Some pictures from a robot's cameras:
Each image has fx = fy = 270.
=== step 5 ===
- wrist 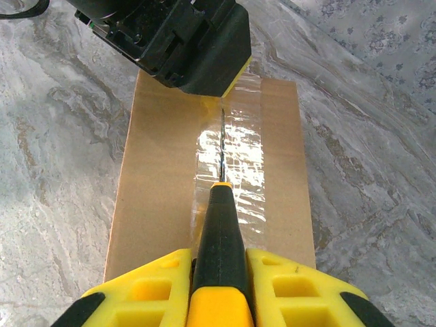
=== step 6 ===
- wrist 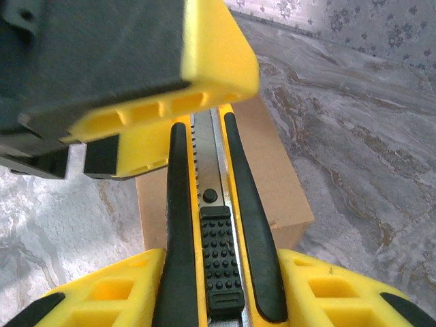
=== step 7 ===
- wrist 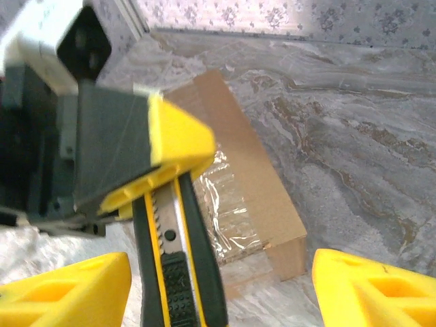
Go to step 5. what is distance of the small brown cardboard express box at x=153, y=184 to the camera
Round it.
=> 17 centimeters
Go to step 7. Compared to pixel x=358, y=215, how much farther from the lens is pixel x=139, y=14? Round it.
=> 42 centimeters
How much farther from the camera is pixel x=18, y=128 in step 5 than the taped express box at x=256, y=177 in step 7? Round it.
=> 9 centimeters
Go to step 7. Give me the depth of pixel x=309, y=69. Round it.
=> 53 centimeters
